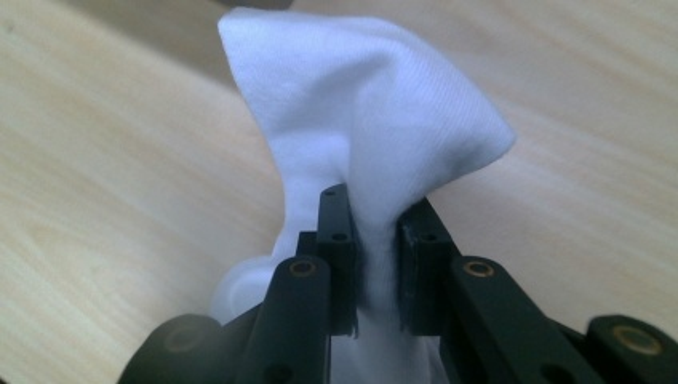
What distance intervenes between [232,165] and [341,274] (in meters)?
0.094

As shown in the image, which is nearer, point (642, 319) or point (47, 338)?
point (642, 319)

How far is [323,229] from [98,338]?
15.3cm

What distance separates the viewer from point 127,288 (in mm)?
160

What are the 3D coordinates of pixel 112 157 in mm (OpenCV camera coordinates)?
(-104, -16, 159)

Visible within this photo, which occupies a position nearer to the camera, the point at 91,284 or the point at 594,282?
the point at 594,282

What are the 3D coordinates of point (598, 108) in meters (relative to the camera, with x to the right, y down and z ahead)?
(0.097, -0.031, 0.128)

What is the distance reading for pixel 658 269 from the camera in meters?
0.126

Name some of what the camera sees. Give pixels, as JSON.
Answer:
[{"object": "sock", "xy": [376, 103]}]

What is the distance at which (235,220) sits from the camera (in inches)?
5.93

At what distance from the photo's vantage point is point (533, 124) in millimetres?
132

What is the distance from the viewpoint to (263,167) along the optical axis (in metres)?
0.149

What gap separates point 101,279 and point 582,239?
207mm

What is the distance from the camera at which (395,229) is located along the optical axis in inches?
3.44

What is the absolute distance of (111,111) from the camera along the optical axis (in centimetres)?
15.9

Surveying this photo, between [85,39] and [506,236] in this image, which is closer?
[506,236]

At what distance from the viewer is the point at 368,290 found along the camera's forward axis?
0.090 metres

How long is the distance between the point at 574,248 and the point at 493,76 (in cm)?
7.3
